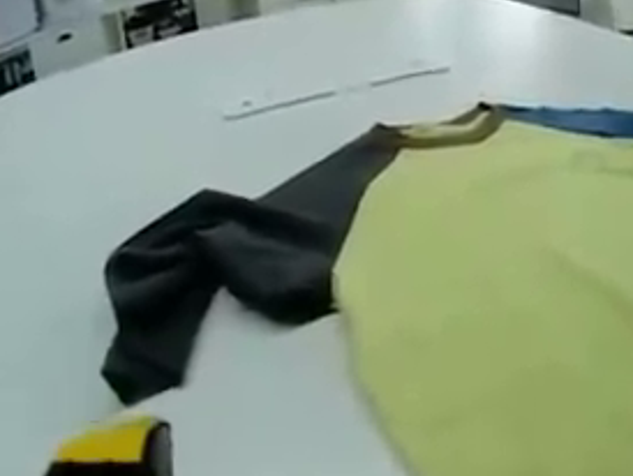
**Distance from camera: which is greater, the point at (391, 15) or the point at (347, 294)? Use a full sentence.**
Looking at the point at (391, 15) and the point at (347, 294), the one further back is the point at (391, 15).

**Pick the nearer of the point at (352, 440) and the point at (232, 82). Use a full sentence.**
Of the point at (352, 440) and the point at (232, 82), the camera is closer to the point at (352, 440).

**Compute the depth of the shirt seen at (583, 352) in camera coordinates. Use a full sentence.**
The depth of the shirt seen at (583, 352) is 215 mm.

**The point at (352, 440) is how far from the shirt seen at (583, 352)? Use a full sentence.**
The point at (352, 440) lies at a distance from the shirt seen at (583, 352) of about 124 mm.

**Give an estimate of the distance between the point at (564, 61) and the point at (232, 82). Use a full sentence.**
The vector from the point at (564, 61) to the point at (232, 82) has a length of 480 mm.

